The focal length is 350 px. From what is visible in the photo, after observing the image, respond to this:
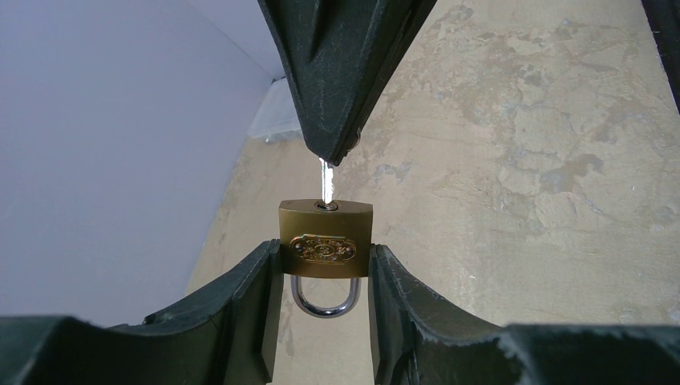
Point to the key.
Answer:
[326, 183]

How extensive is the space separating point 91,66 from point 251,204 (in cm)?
36.2

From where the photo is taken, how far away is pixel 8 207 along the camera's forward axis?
487mm

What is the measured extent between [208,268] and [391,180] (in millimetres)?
391

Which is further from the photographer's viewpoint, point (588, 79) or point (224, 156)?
point (224, 156)

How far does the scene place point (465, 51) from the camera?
450mm

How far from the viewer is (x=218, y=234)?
0.661 m

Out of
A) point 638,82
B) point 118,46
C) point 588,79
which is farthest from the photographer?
point 118,46

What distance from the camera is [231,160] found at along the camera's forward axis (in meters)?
0.772

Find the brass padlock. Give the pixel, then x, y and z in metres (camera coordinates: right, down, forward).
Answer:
(325, 233), at (-0.008, 0.014, 0.132)

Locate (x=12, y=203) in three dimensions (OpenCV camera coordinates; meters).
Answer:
(-0.479, 0.011, 0.490)

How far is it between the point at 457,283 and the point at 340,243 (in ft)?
0.693

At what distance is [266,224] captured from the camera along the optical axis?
0.564m

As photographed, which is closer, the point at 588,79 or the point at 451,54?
the point at 588,79

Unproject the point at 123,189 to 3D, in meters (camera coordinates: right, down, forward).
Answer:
(-0.390, -0.010, 0.599)

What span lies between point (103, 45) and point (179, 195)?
0.296 metres

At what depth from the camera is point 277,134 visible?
0.637 meters

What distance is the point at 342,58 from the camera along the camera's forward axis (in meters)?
0.113

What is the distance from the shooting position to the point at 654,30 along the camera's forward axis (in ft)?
0.991
